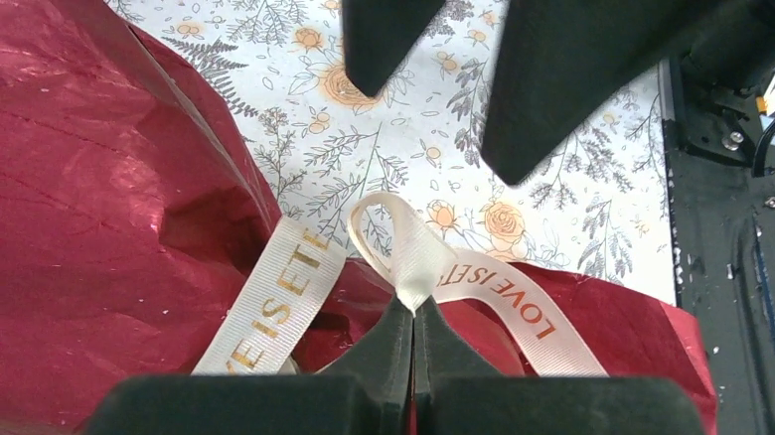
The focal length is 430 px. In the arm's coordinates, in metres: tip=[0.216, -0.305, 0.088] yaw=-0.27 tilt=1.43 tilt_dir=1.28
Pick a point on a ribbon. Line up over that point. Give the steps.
Ribbon: at (417, 263)
Spot straight below the gripper: (417, 296)
Offset right in the image ~ -0.005 m
Offset up in the image ~ -0.002 m
Image right, in the arm's axes = (cos(yaw), sin(yaw)) = (cos(-0.27), sin(-0.27)) = (0.964, -0.267)
Image up, in the arm's axes = (-sin(yaw), cos(yaw)) = (0.267, 0.964)
Move = offset right * image right + offset up * image up = -0.005 * (0.964, -0.267) + (-0.002) * (0.267, 0.964) = (-0.005, -0.001) m
New position = tip + move = (0.216, -0.305) + (-0.005, -0.001) = (0.211, -0.306) m
Distance to move = sqrt((-0.005)**2 + (-0.001)**2) = 0.005 m
Already lined up (within 0.02 m)? 0.005 < 0.02, so yes
